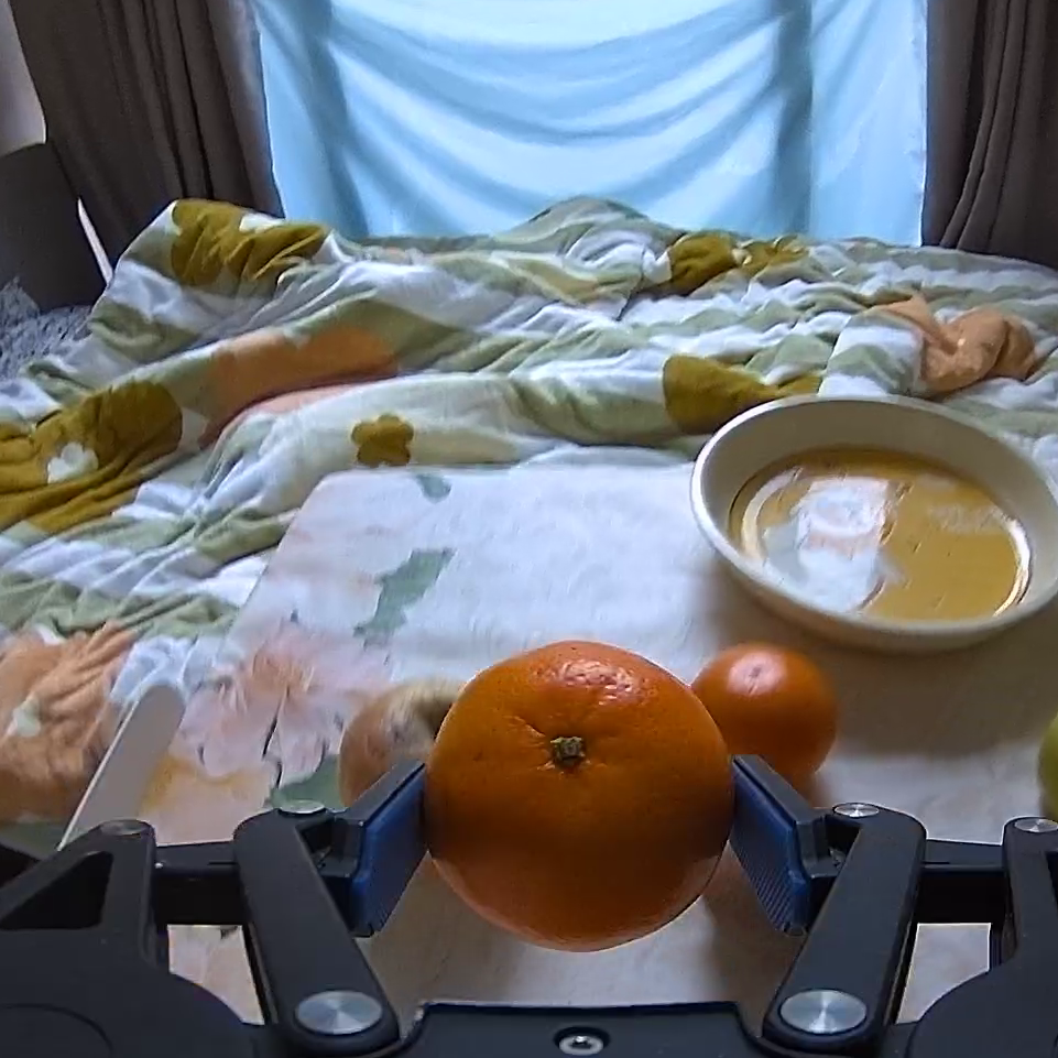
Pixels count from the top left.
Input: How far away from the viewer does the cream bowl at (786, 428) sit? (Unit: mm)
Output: The depth is 449 mm.
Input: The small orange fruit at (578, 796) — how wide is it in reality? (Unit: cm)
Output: Somewhere near 5.1 cm.
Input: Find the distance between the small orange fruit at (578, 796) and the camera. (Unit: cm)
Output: I'd say 12.1 cm.
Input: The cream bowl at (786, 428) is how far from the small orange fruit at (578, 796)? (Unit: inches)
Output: Straight line: 14.5 in.
